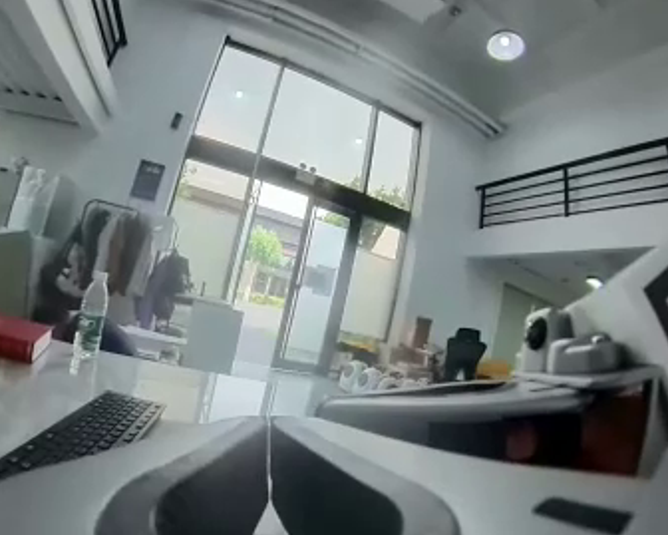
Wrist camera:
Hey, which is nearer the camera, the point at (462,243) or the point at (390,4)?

the point at (390,4)

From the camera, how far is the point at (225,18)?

3.03 m

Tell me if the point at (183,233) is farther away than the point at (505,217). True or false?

false

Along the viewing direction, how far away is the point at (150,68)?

2.60 m

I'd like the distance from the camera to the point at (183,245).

3.04 m

